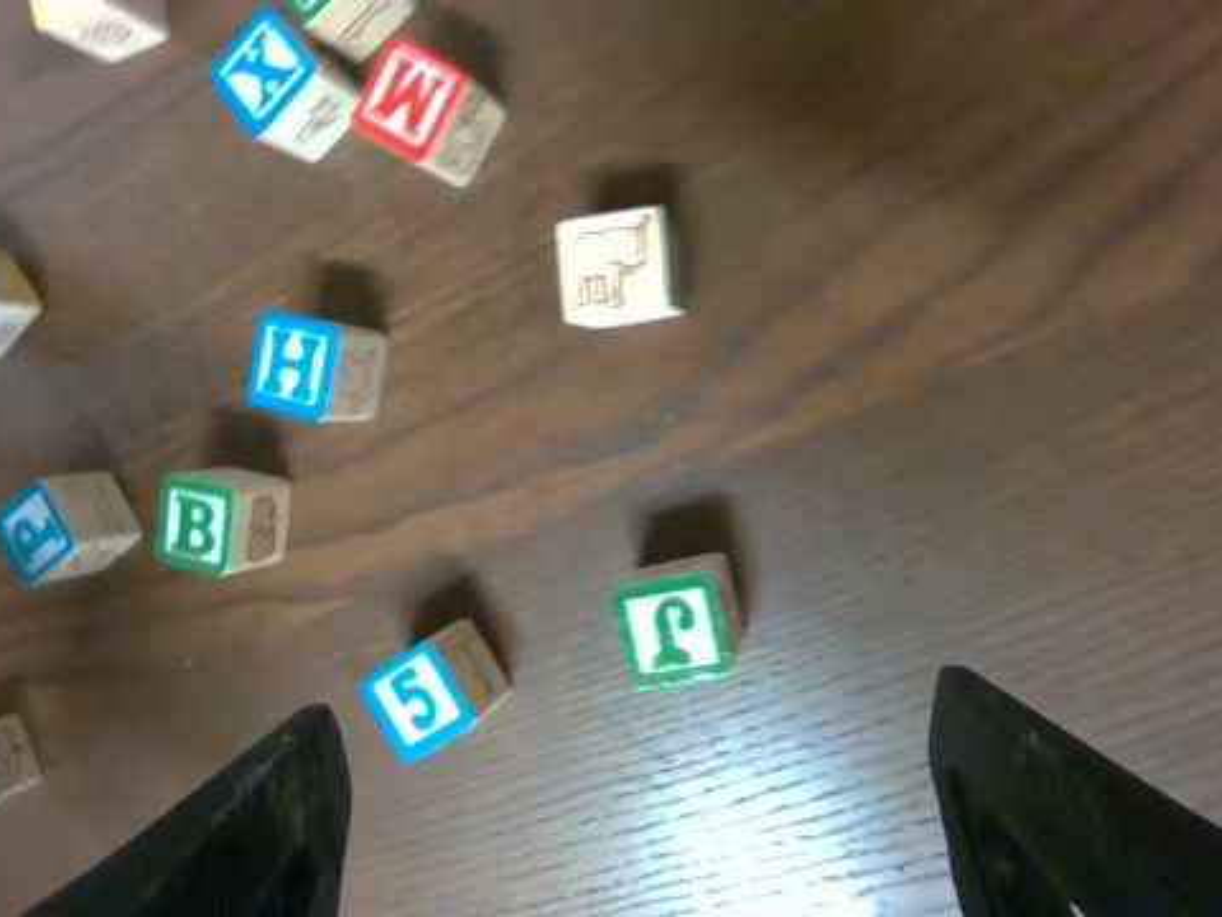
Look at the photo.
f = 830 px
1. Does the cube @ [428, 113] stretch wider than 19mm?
yes
